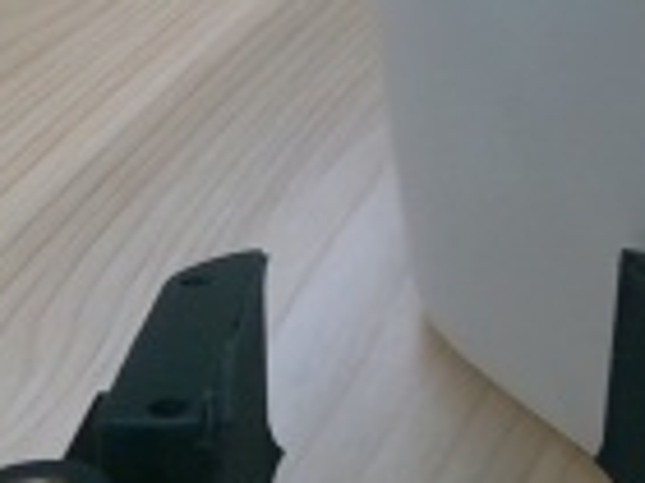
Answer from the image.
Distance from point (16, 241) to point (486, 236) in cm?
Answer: ~10.0 cm.
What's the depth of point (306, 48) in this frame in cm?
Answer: ~21.9 cm.
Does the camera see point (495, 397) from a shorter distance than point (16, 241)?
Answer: Yes.
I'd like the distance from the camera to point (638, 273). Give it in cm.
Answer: ~10.4 cm.
